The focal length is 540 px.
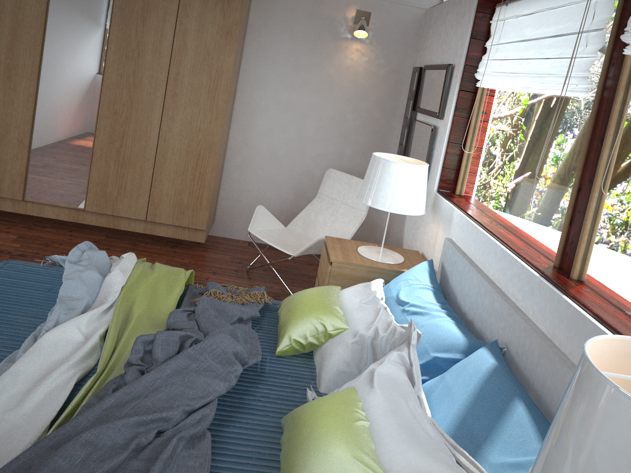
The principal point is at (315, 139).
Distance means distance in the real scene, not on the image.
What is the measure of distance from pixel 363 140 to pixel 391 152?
27 centimetres

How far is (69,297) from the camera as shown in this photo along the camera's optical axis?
2320 mm

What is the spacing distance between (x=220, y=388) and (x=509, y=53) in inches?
86.2

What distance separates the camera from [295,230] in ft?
13.4

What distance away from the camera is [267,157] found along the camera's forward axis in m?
4.51

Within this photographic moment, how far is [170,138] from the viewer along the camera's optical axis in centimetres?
385

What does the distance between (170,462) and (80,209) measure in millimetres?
2855

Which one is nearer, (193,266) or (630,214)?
(630,214)

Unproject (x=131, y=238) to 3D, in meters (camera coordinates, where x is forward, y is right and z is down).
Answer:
(4.15, -1.42, 0.77)

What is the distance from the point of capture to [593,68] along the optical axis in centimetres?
212

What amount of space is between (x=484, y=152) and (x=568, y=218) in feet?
3.33

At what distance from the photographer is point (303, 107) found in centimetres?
447

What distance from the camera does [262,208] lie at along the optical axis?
13.0 ft

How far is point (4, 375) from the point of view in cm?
167

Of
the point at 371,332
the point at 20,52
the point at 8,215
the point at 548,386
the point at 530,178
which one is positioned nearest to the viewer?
the point at 548,386

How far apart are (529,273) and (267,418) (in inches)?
43.4

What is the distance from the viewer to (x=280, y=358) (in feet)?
7.35

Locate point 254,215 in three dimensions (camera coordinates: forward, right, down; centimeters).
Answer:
(388, -44, 55)

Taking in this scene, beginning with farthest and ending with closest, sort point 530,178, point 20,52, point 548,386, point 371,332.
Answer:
point 20,52, point 530,178, point 371,332, point 548,386

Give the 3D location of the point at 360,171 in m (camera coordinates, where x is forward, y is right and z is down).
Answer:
(4.57, 0.38, 0.28)

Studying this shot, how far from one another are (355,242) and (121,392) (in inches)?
75.7

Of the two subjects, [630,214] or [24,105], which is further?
[24,105]

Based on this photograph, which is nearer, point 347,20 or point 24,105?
point 24,105
